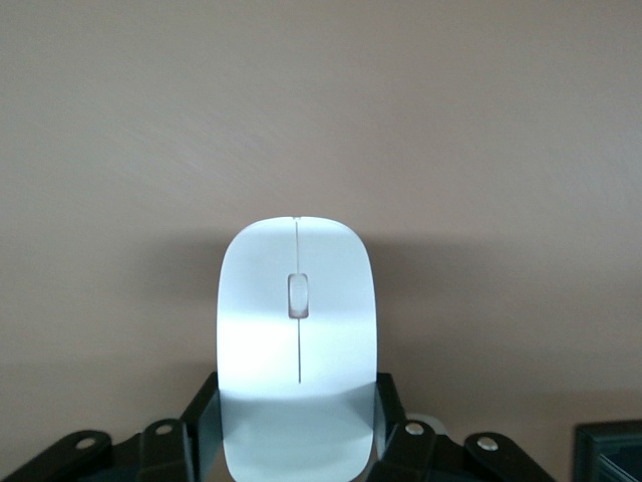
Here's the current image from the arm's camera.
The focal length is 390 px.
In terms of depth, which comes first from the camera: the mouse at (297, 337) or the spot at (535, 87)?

The mouse at (297, 337)

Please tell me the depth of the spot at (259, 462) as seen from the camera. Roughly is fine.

Approximately 14 cm

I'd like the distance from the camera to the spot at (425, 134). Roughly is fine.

Approximately 20 cm

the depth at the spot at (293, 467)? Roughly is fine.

Approximately 14 cm

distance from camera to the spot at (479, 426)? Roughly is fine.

Approximately 22 cm

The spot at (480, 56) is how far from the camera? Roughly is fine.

Approximately 19 cm

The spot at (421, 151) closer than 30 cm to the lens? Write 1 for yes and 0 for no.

1

